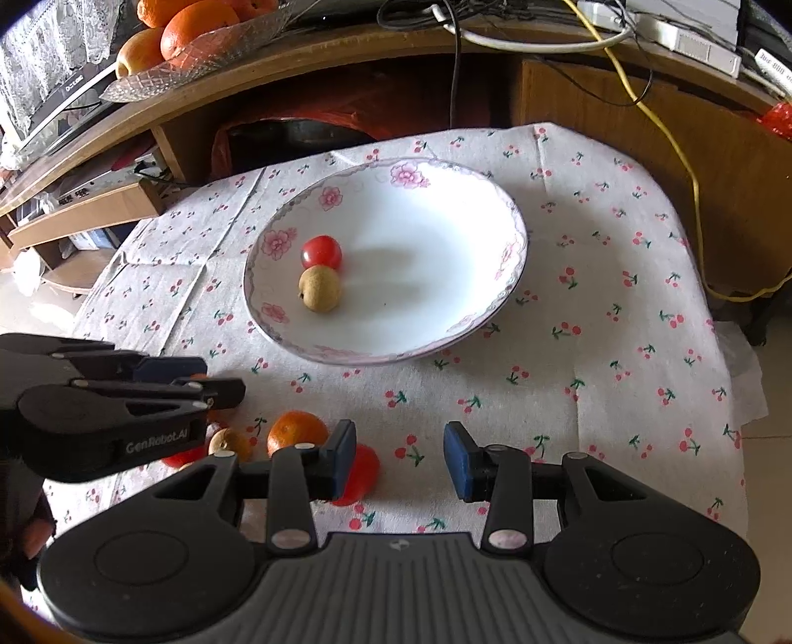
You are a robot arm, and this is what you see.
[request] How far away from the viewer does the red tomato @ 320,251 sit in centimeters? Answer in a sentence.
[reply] The distance from the camera to the red tomato @ 320,251 is 23.7 centimeters.
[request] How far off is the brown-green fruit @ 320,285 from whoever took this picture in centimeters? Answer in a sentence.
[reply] The distance from the camera to the brown-green fruit @ 320,285 is 21.7 centimeters.
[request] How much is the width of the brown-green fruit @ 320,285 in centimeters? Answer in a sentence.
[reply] The brown-green fruit @ 320,285 is approximately 2.6 centimeters in width.
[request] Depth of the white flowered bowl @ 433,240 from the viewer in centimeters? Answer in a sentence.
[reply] The distance between the lens and the white flowered bowl @ 433,240 is 25.4 centimeters.
